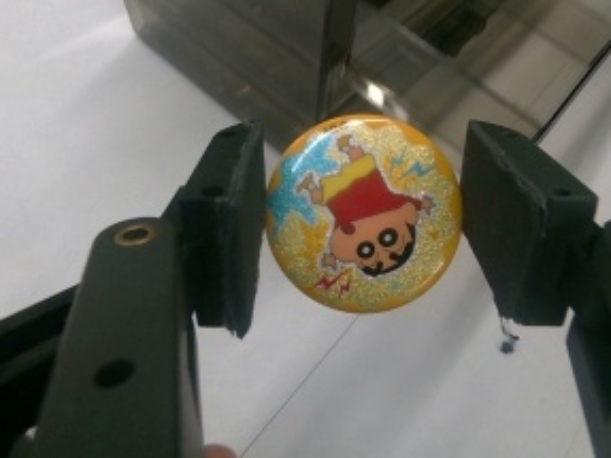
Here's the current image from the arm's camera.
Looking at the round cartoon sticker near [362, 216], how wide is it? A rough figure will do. approximately 4 cm
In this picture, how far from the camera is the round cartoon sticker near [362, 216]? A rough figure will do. approximately 9 cm
